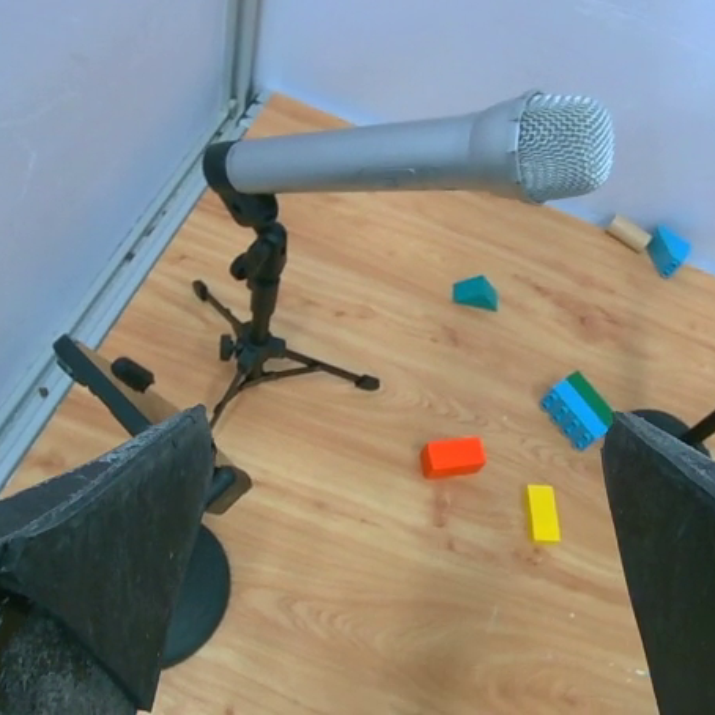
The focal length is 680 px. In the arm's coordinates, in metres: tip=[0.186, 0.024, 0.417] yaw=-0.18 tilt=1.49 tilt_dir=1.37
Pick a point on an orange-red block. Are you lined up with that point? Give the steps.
Orange-red block: at (449, 455)
Where the gripper would land if lowered vertically: (263, 682)
Offset right in the image ≈ 0.133 m
Offset up in the image ≈ 0.180 m
Image right, in the arm's axes = (cos(yaw), sin(yaw)) = (cos(-0.18), sin(-0.18)) = (0.984, -0.179)
Image up, in the arm's axes = (-sin(yaw), cos(yaw)) = (0.179, 0.984)
Move = offset right × image right + offset up × image up = 0.133 × (0.984, -0.179) + 0.180 × (0.179, 0.984) = (0.163, 0.153) m
Target = tip + move = (0.186, 0.024) + (0.163, 0.153) = (0.349, 0.177) m
Distance to move = √(0.163² + 0.153²) = 0.224 m
Lined up (within 0.02 m)? 0.224 ≥ 0.02, so no
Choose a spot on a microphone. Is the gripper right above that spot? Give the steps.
Microphone: at (525, 151)
Where the gripper would land if lowered vertically: (263, 682)
Offset right in the image ≈ 0.060 m
Offset up in the image ≈ 0.157 m
Image right, in the arm's axes = (cos(yaw), sin(yaw)) = (cos(-0.18), sin(-0.18)) = (0.984, -0.179)
Image up, in the arm's axes = (-sin(yaw), cos(yaw)) = (0.179, 0.984)
Move = offset right × image right + offset up × image up = 0.060 × (0.984, -0.179) + 0.157 × (0.179, 0.984) = (0.087, 0.144) m
Target = tip + move = (0.186, 0.024) + (0.087, 0.144) = (0.273, 0.168) m
Distance to move = √(0.087² + 0.144²) = 0.168 m
Lined up (within 0.02 m)? 0.168 ≥ 0.02, so no
